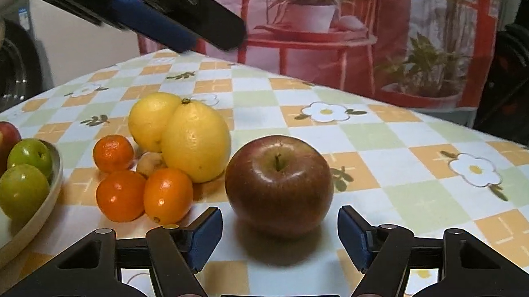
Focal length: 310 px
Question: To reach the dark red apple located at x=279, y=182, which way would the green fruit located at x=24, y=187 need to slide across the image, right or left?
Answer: right

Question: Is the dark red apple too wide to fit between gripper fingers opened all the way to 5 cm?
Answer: Yes

